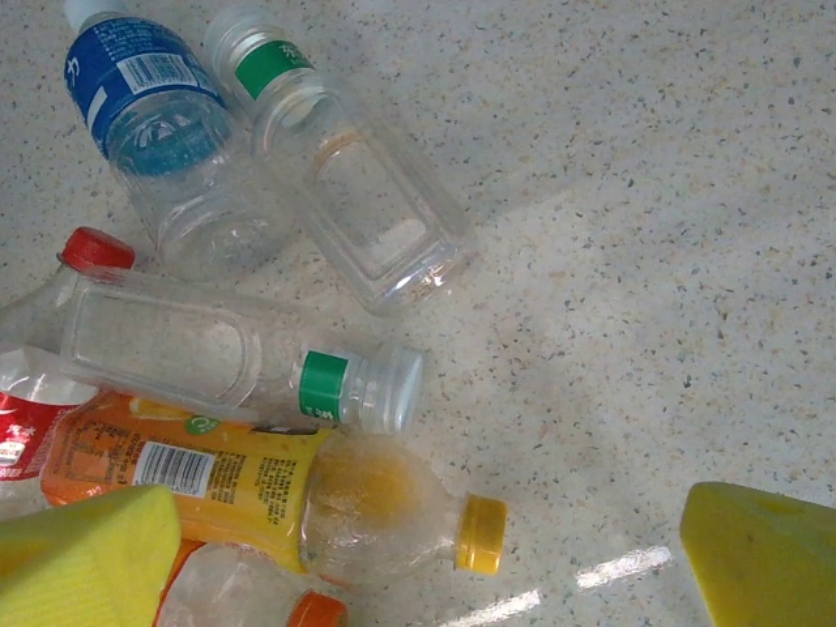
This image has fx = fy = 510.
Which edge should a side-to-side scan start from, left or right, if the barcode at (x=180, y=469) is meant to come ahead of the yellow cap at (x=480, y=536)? left
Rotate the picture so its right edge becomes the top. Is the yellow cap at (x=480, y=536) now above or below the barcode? above
